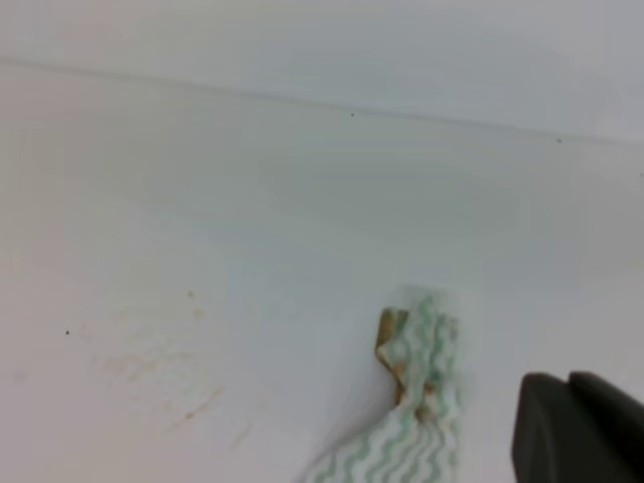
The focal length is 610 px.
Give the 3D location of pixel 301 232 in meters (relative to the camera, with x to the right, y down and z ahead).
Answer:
(-0.008, -0.022, 0.507)

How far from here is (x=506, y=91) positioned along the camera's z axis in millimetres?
523

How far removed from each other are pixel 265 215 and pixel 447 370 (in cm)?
19.6

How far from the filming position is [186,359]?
0.452 meters

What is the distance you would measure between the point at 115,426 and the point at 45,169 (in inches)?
9.57

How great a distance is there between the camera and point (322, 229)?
1.670 feet

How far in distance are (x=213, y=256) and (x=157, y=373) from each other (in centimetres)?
10.5

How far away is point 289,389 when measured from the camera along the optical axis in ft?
1.446

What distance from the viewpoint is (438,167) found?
1.772 ft

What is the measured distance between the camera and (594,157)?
544 millimetres

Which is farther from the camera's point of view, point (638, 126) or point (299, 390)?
point (638, 126)

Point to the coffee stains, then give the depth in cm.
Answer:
(162, 367), 44.9 cm

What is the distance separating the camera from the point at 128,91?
0.587 m

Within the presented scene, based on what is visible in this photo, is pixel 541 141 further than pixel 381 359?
Yes

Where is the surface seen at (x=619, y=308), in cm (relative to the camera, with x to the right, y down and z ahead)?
(23.5, 3.7, 47.1)

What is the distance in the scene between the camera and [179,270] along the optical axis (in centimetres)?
49.0

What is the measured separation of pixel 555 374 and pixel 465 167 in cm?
19.4

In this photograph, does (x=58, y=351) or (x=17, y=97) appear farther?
(x=17, y=97)
